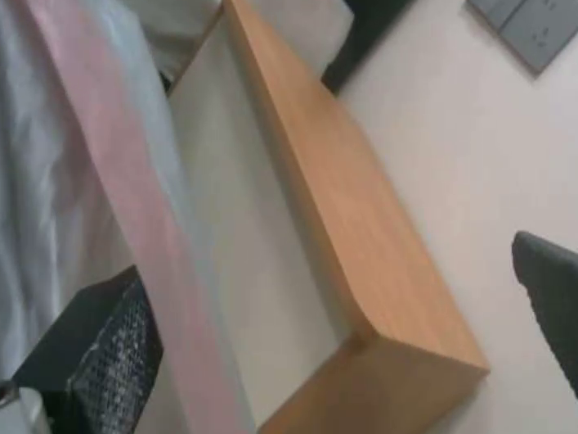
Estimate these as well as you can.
farther object (the spot at 438,305 | the spot at 257,192):
spot at 438,305
distance between the spot at 244,309 and the spot at 244,6 (millimetres):
296
measured depth of the spot at 244,309 (millimetres):
374
camera distance the spot at 463,213 minus the spot at 571,406 (millimetres):
135
the spot at 513,218 depth (millimetres):
534
the spot at 244,6 camera range (millimetres):
510
